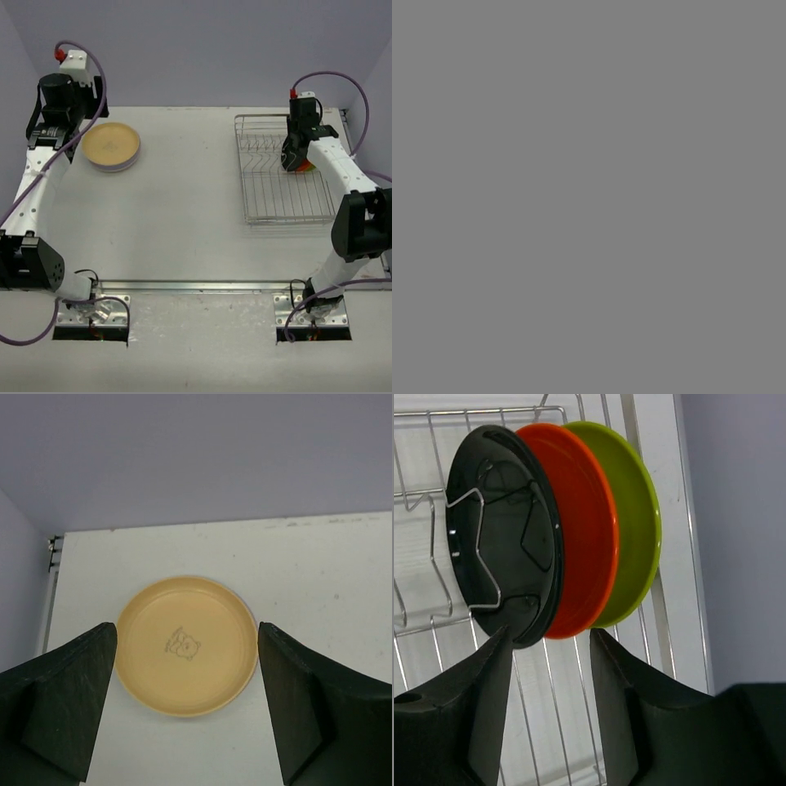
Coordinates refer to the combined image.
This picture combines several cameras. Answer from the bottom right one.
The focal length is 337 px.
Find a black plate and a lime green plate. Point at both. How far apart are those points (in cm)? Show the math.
Black plate: at (504, 569), depth ≈ 23.5 cm
Lime green plate: at (632, 540), depth ≈ 20.6 cm
Difference in the image plane ≈ 8.4 cm
Depth difference = 23.5 - 20.6 = 2.9 cm
Total distance = sqrt(difference in the image plane^2 + depth difference^2) = sqrt(8.4^2 + 2.9^2) = 8.9 cm
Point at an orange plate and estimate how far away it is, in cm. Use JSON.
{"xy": [585, 564], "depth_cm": 21.6}
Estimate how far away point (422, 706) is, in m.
0.065
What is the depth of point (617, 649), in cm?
11.3
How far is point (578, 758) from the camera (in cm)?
34.2
